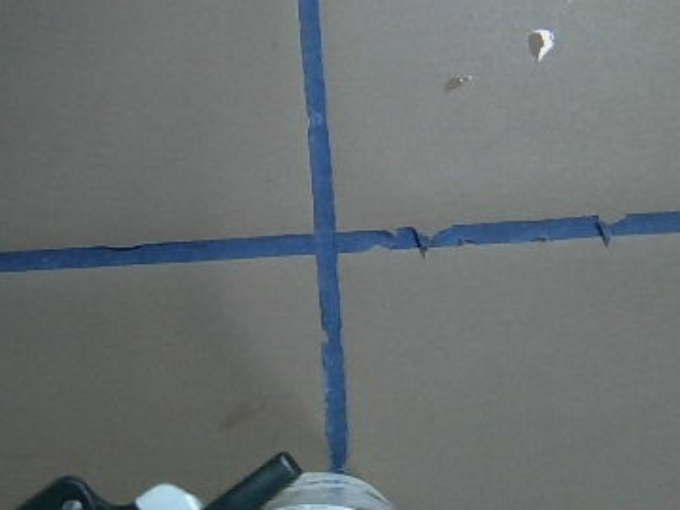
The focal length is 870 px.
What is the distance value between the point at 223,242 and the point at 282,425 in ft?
0.297

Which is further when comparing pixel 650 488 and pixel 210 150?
pixel 210 150

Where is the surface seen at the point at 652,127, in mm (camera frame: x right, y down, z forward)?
(145, -59, 426)

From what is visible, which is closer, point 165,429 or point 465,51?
point 165,429

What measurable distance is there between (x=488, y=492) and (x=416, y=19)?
0.741 feet

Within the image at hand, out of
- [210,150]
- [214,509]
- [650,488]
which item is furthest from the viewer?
[210,150]

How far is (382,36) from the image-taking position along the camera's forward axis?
434 mm

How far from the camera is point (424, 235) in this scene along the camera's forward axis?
0.414m

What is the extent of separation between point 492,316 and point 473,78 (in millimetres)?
115

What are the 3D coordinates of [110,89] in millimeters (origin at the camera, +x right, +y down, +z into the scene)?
(-114, -82, 427)

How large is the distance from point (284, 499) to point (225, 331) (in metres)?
0.195

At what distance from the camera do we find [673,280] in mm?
412

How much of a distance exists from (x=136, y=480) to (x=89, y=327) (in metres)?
0.075

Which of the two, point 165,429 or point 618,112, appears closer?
point 165,429

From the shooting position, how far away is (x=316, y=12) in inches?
17.17

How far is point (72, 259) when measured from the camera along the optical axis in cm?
41.0

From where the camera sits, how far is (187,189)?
0.417m

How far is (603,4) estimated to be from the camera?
438 mm

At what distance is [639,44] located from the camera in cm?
43.4

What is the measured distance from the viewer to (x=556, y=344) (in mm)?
405

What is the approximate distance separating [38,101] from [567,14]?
0.261 m

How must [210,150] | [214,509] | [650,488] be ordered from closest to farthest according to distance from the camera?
[214,509], [650,488], [210,150]

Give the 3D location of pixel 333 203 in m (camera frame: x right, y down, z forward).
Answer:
(-0.003, -0.025, 0.417)
